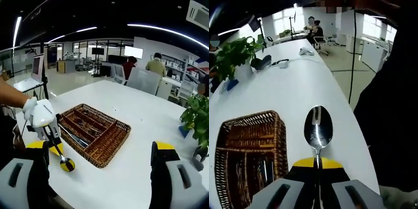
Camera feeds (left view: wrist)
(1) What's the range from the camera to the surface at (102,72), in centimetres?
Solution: 469.9
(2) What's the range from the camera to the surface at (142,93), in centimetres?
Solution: 98.3
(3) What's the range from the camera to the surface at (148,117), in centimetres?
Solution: 60.3
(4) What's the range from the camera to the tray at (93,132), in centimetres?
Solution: 44.6
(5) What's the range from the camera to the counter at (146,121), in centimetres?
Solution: 56.2
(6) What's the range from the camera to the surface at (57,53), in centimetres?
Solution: 577.7
